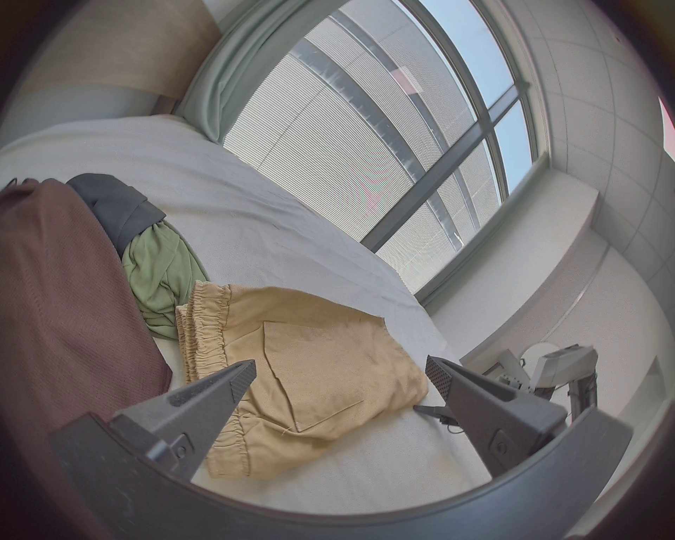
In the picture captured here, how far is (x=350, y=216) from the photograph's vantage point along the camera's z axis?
4.551ft

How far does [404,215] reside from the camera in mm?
1366

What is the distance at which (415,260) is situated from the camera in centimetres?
175.5

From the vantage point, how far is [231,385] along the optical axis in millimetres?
63

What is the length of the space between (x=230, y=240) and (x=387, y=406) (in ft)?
1.26

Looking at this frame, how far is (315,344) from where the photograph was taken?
0.24m

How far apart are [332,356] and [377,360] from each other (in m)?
0.11

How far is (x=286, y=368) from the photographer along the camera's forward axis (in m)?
0.17

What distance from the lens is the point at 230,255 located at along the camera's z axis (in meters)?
0.28

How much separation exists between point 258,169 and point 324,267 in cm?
83.5

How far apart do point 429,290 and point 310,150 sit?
5.875 ft

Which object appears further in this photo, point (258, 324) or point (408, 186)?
point (408, 186)

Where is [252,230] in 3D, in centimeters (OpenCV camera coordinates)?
(-19.2, -9.0, 38.5)

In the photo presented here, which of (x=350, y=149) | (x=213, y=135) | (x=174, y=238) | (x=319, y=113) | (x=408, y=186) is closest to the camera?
(x=174, y=238)

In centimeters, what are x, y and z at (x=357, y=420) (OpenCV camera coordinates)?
(2.4, 18.1, 18.0)

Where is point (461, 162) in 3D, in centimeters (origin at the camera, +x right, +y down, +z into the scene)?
(101.3, -88.1, 117.4)

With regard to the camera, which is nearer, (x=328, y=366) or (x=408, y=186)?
(x=328, y=366)

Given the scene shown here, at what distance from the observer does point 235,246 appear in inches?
12.14

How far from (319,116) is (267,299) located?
1137mm

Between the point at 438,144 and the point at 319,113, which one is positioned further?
the point at 438,144

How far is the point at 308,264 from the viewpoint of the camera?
0.47 metres

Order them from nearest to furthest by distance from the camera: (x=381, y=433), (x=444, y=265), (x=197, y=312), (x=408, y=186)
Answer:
1. (x=197, y=312)
2. (x=381, y=433)
3. (x=408, y=186)
4. (x=444, y=265)

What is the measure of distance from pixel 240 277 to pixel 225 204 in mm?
225
